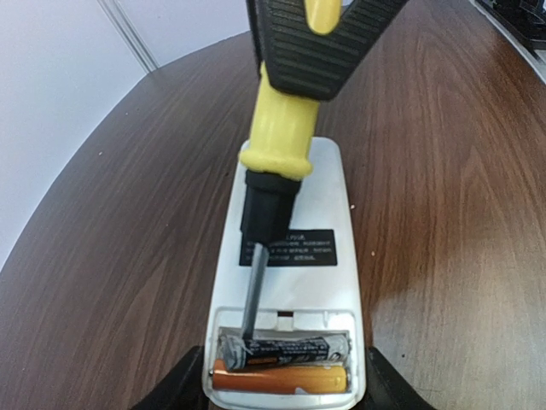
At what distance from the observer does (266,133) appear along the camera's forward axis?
65 mm

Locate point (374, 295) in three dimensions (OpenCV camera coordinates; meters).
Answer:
(0.041, 0.035, 0.116)

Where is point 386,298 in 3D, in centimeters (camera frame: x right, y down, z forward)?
(4.5, 3.6, 11.3)

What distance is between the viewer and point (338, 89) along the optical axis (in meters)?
0.061

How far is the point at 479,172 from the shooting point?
129 mm

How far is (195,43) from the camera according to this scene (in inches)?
22.87

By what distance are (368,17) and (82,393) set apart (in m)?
0.238

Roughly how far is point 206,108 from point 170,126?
5.2cm

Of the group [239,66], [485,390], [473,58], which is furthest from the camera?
[239,66]

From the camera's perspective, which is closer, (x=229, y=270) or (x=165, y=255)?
(x=229, y=270)

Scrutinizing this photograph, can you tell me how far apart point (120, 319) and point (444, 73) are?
0.303 meters

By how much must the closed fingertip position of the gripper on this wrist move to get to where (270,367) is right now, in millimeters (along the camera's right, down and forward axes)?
(-4, -4, -11)

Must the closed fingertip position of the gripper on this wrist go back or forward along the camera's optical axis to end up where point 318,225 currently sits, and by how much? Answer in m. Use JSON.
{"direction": "forward", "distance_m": 0.022}

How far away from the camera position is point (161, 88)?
461 mm

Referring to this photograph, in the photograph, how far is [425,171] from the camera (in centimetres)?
14.3

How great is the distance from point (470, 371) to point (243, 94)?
299mm

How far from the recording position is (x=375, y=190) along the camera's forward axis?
5.87 inches

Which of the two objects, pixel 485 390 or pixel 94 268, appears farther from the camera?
pixel 94 268

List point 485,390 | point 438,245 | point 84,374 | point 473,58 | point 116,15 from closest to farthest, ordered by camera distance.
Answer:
point 485,390 < point 438,245 < point 84,374 < point 473,58 < point 116,15

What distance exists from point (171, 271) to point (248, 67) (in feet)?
0.925

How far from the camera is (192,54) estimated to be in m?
0.551

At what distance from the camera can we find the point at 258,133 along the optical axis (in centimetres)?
6.6

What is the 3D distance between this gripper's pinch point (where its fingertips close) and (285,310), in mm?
20

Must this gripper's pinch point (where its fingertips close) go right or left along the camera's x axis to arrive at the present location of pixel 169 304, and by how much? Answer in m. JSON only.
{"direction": "left", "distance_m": 0.066}

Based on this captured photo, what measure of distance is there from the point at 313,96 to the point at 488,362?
4.38 inches

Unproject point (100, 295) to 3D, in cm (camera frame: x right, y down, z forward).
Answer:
(-13.6, 6.2, 18.3)
